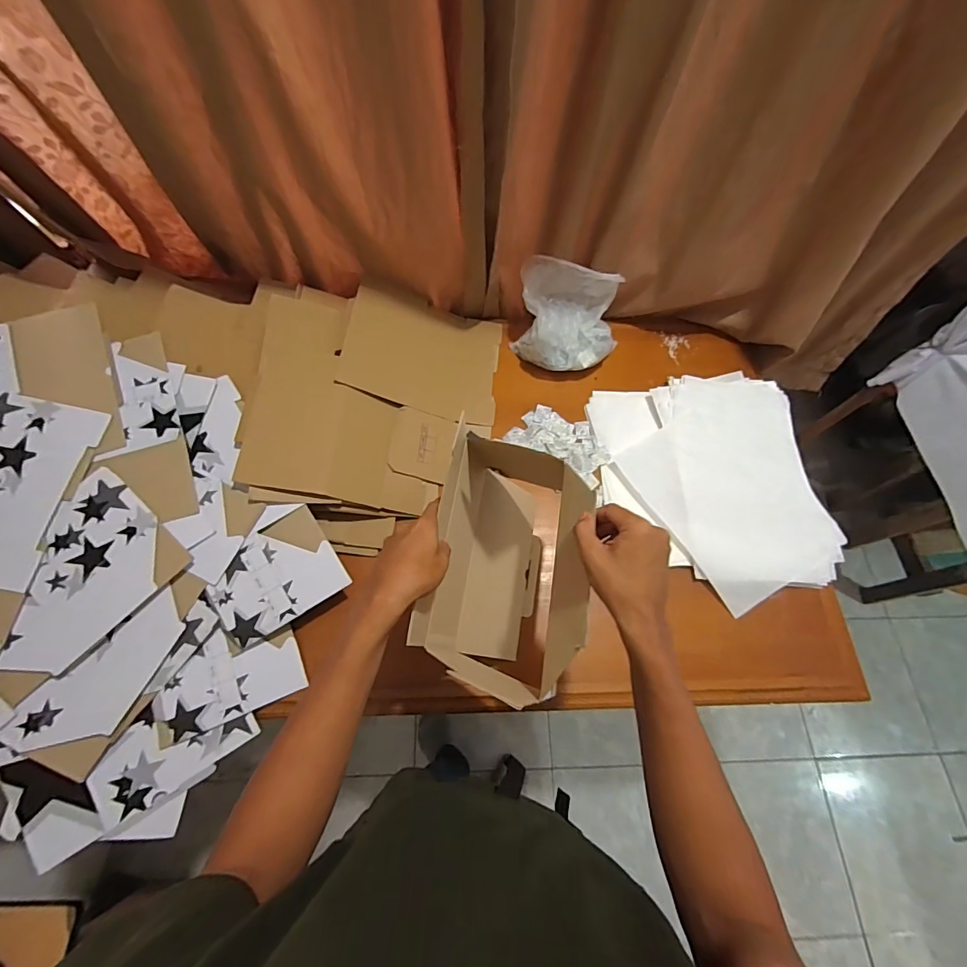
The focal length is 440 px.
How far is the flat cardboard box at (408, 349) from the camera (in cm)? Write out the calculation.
Edge pixels: (344, 334), (494, 376)
Physical span: about 31.5 cm
Span in pixels = sqrt((494 - 344)^2 + (376 - 334)^2) = 156 px
Distance from the camera = focal length * physical span / span in pixels = 440 * 31.5 / 156 = 88.8 cm
